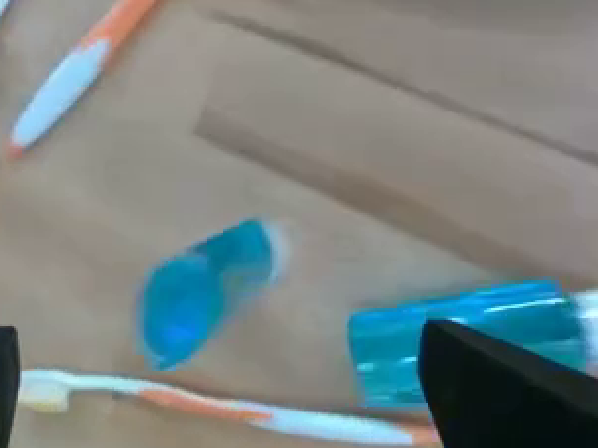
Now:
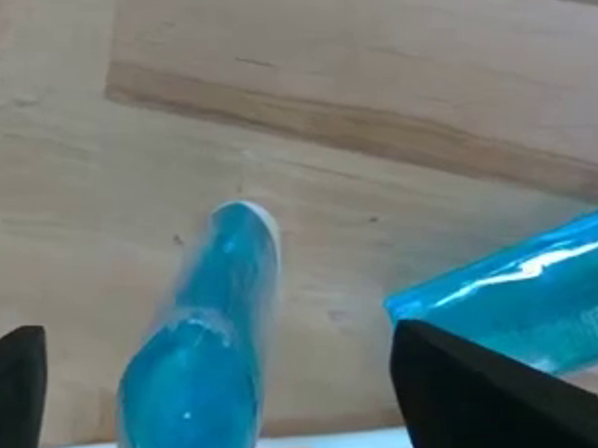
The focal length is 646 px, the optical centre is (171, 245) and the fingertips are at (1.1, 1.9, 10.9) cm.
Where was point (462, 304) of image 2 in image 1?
[399, 334]
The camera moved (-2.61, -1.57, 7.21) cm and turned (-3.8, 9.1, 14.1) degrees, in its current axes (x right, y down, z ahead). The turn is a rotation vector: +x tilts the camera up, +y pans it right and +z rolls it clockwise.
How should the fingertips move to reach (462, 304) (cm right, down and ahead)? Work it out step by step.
Same point in image 1: (399, 334)
Lens distortion: small
Without the rotation = (399, 334) rotated by (3.8, -9.1, -14.1) degrees = (298, 245)
Shift in x = 298 - 462 = -164 px
Pixels from centre = 298 - 171 = 127 px
Depth = (focal length * move right - pixels from centre * move ahead) / shift = (646 * (-2.61) - 127 * 7.21) / (-164) = (-1686.06 - 915.67) / (-164) = -2601.73 / (-164) = 15.9 cm
Right of the camera = (x - centre x) * depth / focal length = (462 - 171) * 15.9 / 646 = 7.2 cm
Down from the camera = (y - centre y) * depth / focal length = (304 - 245) * 15.9 / 646 = 1.5 cm
From the fingertips = (right, down, depth) - fingertips = (7.2, 1.5, 15.9) - (1.1, 1.9, 10.9) = (6.1, -0.4, 5.0) cm
Between the fingers? no
